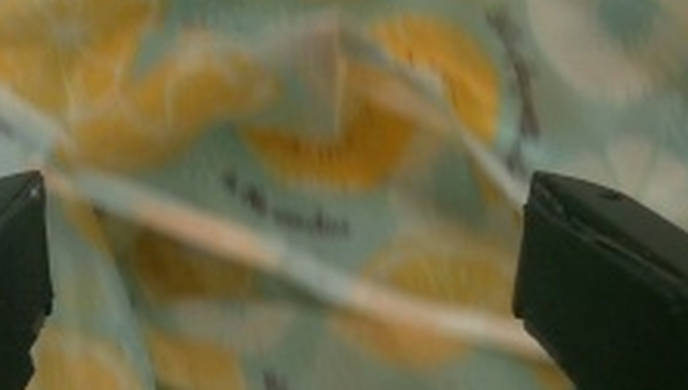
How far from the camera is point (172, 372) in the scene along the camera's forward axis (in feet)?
0.600

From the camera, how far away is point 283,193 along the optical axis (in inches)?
7.64

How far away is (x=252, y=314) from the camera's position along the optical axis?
0.187m

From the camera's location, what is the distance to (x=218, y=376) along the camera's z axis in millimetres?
184

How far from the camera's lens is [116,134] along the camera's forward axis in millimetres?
174

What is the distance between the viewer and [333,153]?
0.644 feet

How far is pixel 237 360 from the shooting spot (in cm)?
18.5

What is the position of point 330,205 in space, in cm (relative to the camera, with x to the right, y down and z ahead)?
(-0.5, 0.3, 19.5)

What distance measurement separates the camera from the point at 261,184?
19.3 cm

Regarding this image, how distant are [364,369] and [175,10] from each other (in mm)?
111

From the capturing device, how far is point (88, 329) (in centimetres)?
16.0

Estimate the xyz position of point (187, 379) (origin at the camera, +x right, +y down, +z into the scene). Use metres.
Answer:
(-0.044, 0.051, 0.183)

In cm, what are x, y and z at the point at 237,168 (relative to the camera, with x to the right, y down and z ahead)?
(-3.1, -0.8, 19.1)
